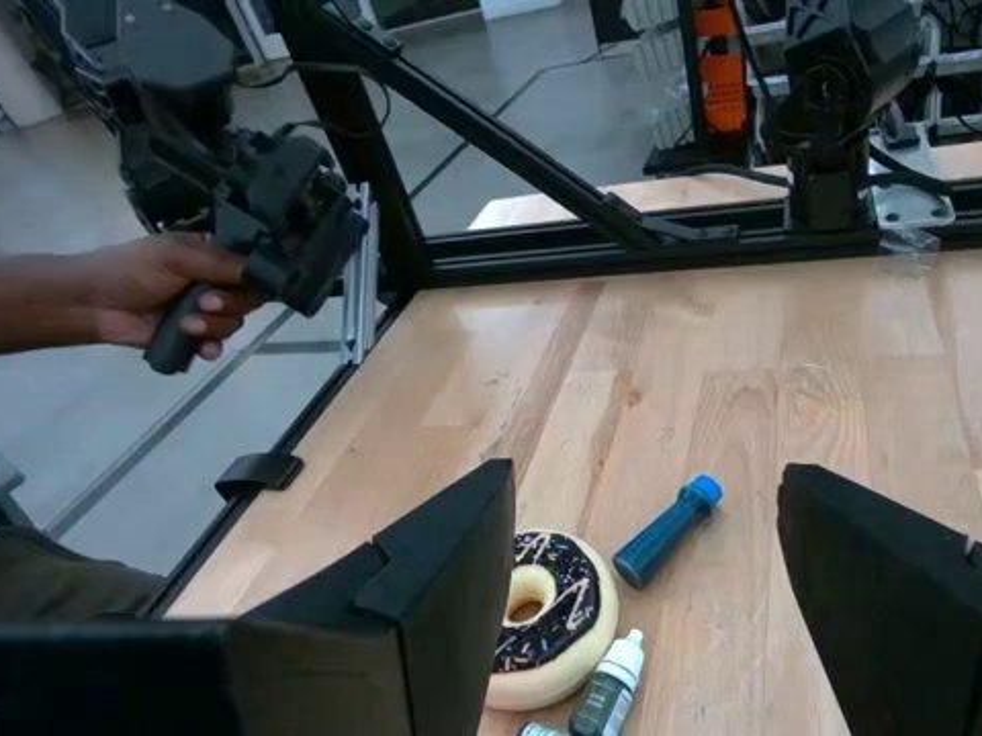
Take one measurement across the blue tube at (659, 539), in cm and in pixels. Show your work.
True span ≈ 6.5 cm
Opposite edges: (622, 577), (716, 483)
Apparent span = √((716 − 622)² + (577 − 483)²) = 133 px
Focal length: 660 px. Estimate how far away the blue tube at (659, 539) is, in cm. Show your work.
Distance = focal length × true span ÷ apparent span = 660 × 6.5 ÷ 133 = 32.3 cm
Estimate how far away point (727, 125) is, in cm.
241.3
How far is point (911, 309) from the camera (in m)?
0.423
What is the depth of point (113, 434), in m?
2.136
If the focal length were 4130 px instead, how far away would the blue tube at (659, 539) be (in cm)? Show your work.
Distance = focal length × true span ÷ apparent span = 4130 × 6.5 ÷ 133 = 201.8 cm
